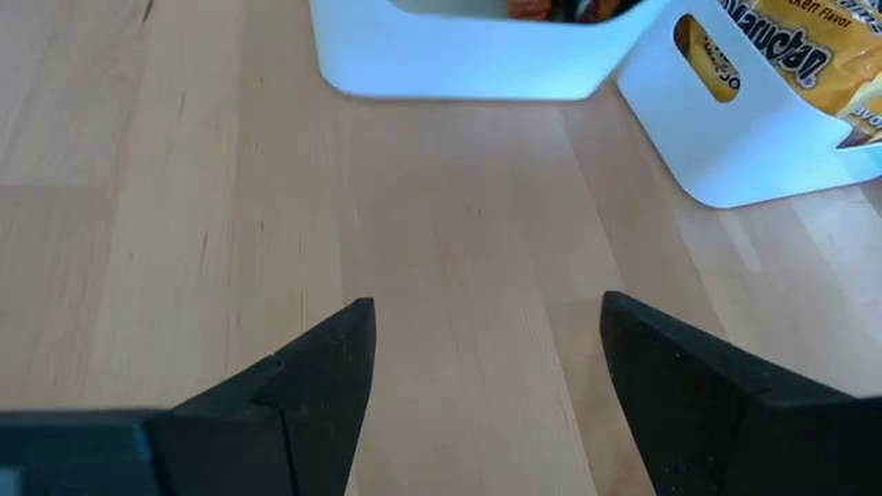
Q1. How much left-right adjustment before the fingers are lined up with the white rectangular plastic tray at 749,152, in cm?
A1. 14.9 cm to the right

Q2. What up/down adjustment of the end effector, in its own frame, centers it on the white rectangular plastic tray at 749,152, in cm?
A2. 2.0 cm up

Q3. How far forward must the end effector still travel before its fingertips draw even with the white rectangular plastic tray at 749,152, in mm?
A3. 137 mm

